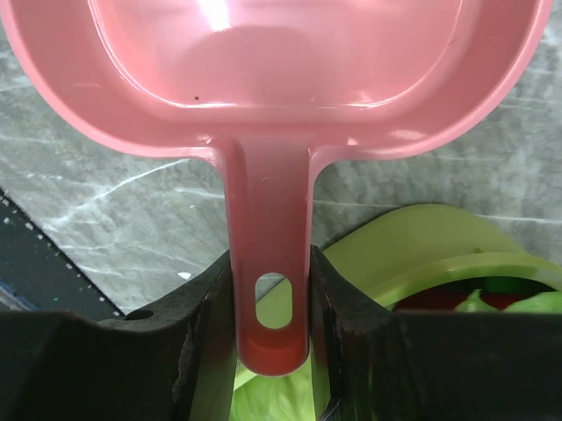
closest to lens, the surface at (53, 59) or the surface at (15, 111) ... surface at (53, 59)
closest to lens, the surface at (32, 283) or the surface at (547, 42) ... surface at (547, 42)
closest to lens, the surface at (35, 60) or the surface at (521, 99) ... surface at (35, 60)
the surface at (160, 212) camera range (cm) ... 22.5
